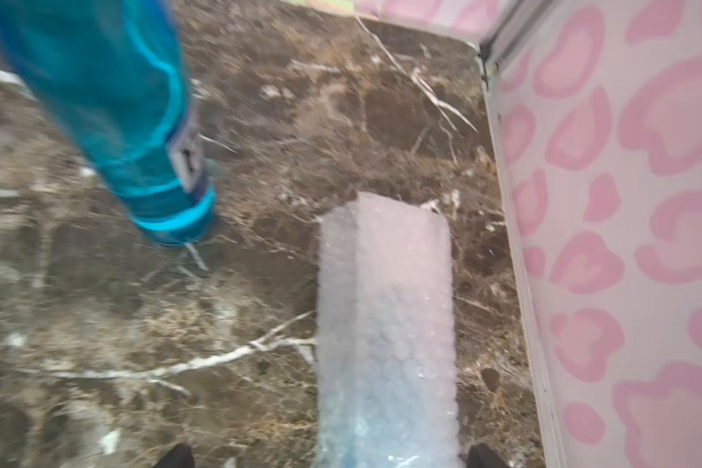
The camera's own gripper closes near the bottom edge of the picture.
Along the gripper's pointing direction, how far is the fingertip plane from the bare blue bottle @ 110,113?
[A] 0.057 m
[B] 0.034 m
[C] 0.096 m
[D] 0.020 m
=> [A]
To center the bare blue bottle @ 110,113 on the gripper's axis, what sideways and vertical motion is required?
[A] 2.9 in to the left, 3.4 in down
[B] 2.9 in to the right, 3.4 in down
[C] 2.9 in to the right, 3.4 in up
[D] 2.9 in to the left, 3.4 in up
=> [D]
